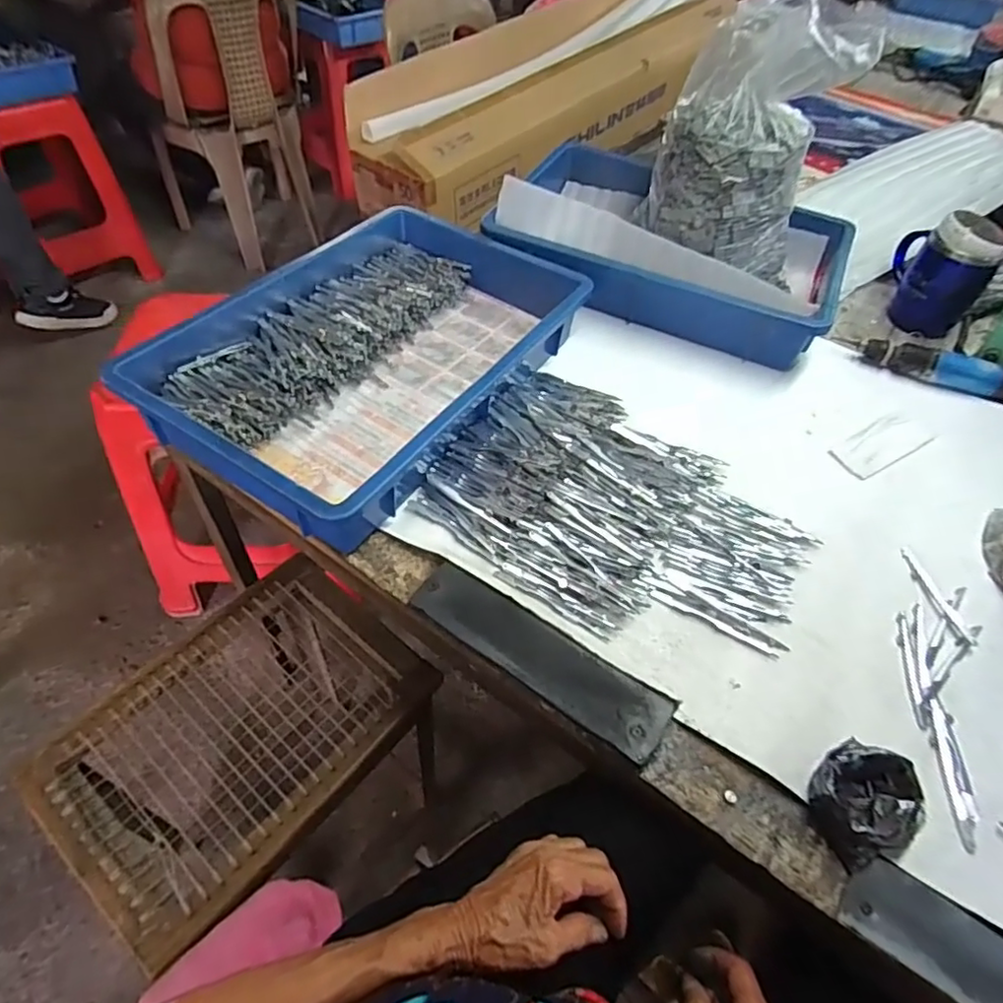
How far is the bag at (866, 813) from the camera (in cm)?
41.3
